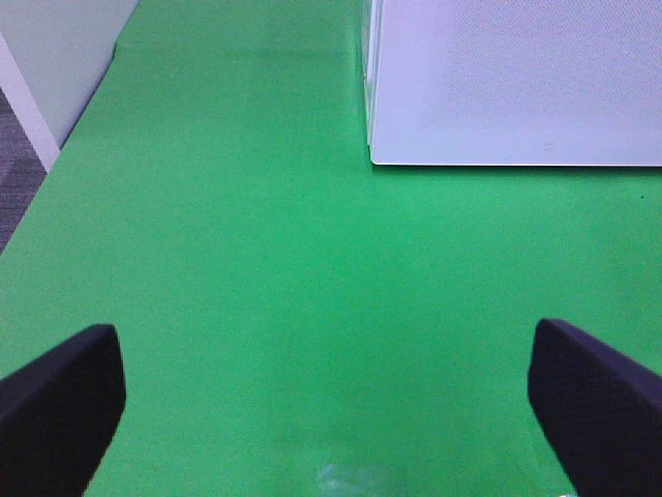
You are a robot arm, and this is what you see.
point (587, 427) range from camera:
10.0 centimetres.
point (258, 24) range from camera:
74.9 centimetres.
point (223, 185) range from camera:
52.0 centimetres.
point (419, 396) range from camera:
36.5 centimetres.
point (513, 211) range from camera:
48.3 centimetres.
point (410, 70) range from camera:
44.0 centimetres.
